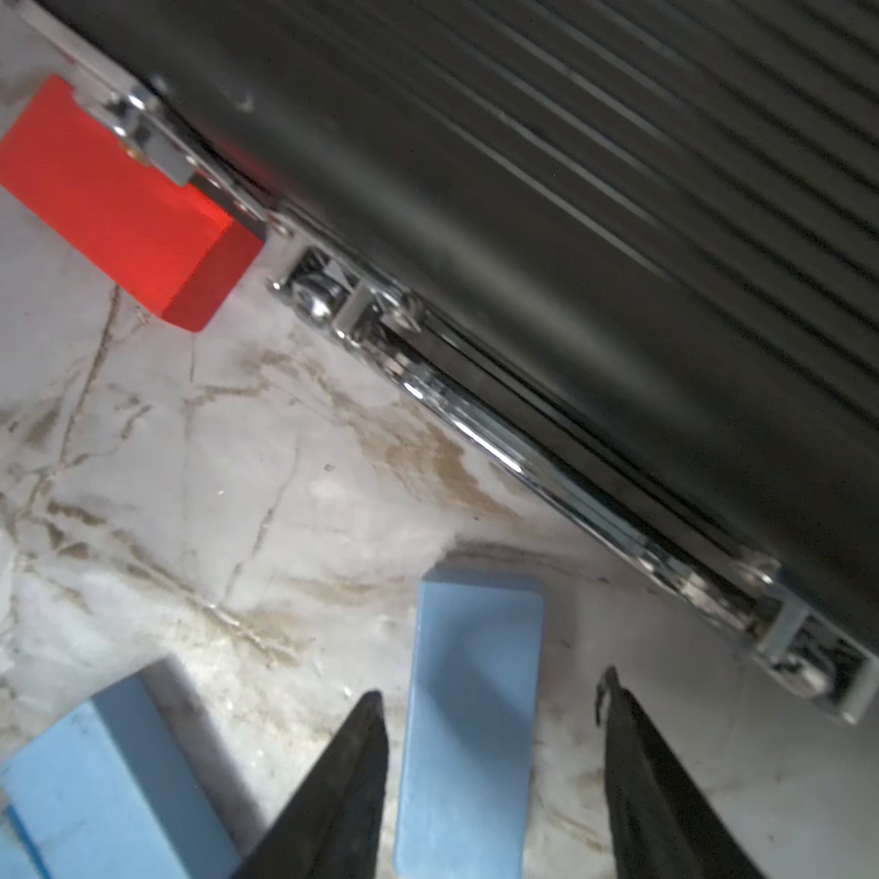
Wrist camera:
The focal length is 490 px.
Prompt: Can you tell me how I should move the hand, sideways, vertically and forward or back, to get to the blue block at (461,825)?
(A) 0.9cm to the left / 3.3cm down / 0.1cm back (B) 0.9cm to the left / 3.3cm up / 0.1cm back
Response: (A)

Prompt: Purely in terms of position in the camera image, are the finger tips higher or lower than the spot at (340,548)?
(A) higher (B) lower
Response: (B)

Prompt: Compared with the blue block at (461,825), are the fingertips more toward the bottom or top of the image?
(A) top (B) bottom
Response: (A)

